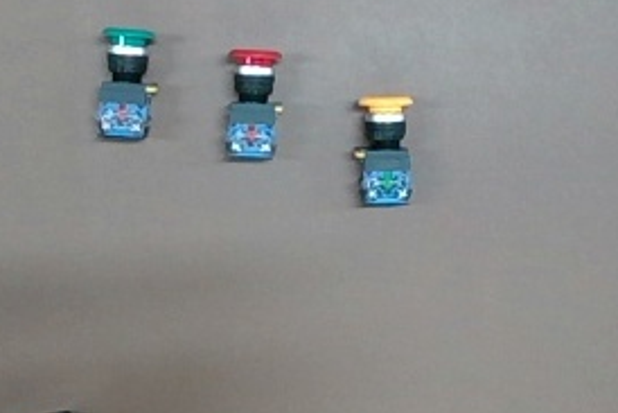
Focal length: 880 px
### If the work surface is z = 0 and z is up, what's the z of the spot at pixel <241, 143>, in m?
0.028

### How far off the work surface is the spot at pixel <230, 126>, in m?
0.027

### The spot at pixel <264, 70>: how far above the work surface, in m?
0.028

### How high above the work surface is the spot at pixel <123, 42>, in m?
0.026

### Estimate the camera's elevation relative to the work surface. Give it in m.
0.648

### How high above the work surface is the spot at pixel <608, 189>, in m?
0.000

